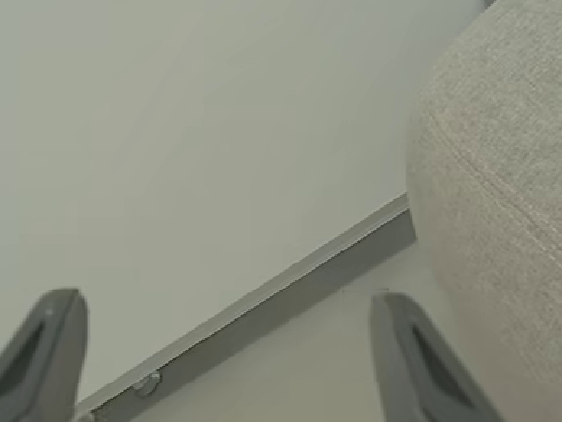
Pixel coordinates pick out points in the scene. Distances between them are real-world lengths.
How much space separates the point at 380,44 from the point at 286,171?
15.3cm

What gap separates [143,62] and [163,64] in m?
0.019

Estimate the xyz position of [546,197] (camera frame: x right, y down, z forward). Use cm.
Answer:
(10.8, -0.5, 30.5)

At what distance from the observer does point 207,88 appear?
2.219 ft

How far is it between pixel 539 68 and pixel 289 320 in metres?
0.555

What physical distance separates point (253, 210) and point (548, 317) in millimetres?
484

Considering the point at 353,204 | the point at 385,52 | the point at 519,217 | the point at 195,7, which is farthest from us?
the point at 353,204

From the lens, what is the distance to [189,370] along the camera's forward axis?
2.891ft

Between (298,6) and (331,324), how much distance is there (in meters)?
0.350

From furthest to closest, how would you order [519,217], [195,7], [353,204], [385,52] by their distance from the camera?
1. [353,204]
2. [385,52]
3. [195,7]
4. [519,217]

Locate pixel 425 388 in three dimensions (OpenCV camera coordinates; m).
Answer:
(0.018, 0.022, 0.088)

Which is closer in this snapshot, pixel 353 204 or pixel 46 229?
pixel 46 229

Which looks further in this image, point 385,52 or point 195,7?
point 385,52

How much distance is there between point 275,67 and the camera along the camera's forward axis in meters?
0.683

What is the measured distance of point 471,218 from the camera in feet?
1.151

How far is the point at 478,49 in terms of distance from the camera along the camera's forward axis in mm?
397

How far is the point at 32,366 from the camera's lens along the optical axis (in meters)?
0.088

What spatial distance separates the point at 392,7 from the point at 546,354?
0.459 m

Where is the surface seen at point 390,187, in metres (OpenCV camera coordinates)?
(0.116, -0.024, 0.779)

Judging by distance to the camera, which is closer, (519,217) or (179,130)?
(519,217)

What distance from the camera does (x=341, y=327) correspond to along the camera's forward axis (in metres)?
0.797

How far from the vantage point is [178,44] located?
0.650 meters

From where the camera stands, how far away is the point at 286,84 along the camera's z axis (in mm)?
694
